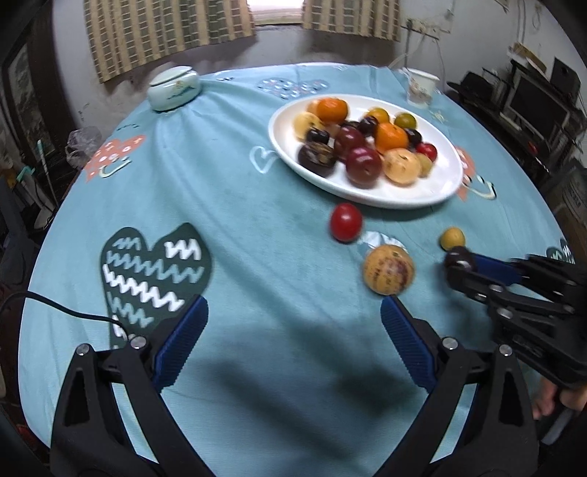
Query: To pick up the red tomato near [345, 219], how wide is it across?
Result: 0.028m
Query: Of the two, the small yellow fruit near [453, 237] and the white plate, which one is farther back?
Result: The white plate
Query: Estimate how far from the lens the red tomato near [345, 219] is.
Result: 0.186m
Query: How far from the camera would you say the paper cup is?
Result: 0.337m
